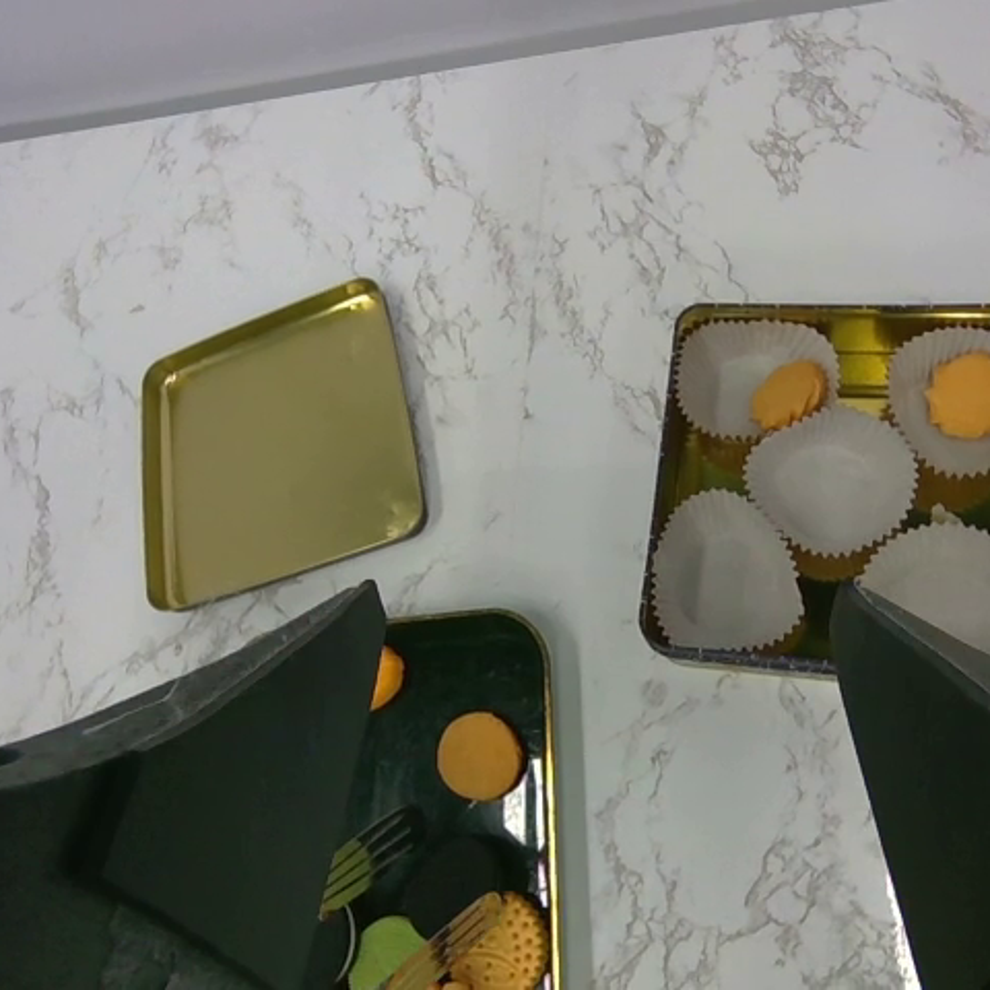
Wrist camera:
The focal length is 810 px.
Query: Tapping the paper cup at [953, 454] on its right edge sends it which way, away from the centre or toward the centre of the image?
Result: Toward the centre.
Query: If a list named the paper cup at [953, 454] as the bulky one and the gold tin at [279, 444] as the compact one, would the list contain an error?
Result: Yes.
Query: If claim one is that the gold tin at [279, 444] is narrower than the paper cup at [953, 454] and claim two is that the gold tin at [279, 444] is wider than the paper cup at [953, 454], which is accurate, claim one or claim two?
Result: Claim two.
